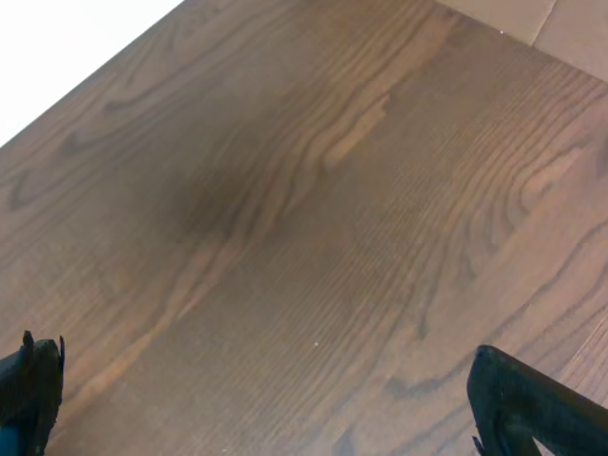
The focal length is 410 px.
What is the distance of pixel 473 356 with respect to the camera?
377mm

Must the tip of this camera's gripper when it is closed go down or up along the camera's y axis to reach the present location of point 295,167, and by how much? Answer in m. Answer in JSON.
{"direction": "up", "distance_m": 0.102}

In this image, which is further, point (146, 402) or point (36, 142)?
point (36, 142)

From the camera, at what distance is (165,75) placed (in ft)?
1.74

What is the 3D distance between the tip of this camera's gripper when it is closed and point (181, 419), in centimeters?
32.3

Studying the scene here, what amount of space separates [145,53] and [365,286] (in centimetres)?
43.2

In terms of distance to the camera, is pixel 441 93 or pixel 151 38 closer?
pixel 441 93

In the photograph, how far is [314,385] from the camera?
37.3cm

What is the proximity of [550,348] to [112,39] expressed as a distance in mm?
616

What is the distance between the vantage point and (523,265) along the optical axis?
0.41 m

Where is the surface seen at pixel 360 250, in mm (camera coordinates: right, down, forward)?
(55, 22, 420)

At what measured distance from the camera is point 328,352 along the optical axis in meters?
0.38

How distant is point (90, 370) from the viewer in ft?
1.27

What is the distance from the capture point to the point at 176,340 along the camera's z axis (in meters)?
0.39

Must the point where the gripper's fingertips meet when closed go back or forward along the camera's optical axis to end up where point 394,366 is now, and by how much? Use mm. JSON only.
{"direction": "forward", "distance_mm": 282}

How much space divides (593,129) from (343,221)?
27.9 cm

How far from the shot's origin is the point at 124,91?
52.3 centimetres

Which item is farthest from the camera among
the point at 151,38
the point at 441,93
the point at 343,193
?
the point at 151,38

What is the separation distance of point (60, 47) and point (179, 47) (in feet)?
0.49

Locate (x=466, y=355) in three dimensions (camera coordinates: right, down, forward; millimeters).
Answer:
(143, 113, 377)

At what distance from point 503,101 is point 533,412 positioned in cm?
47.2

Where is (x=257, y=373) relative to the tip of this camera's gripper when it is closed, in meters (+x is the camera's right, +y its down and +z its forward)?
(-0.034, 0.100, 0.285)

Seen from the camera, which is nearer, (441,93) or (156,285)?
(156,285)

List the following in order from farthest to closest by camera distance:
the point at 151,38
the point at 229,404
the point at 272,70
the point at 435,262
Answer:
the point at 151,38
the point at 272,70
the point at 435,262
the point at 229,404

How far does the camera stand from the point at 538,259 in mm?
407

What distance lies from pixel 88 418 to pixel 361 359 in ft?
0.86

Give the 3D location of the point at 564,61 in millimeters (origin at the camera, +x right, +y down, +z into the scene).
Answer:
(295, -190, 493)
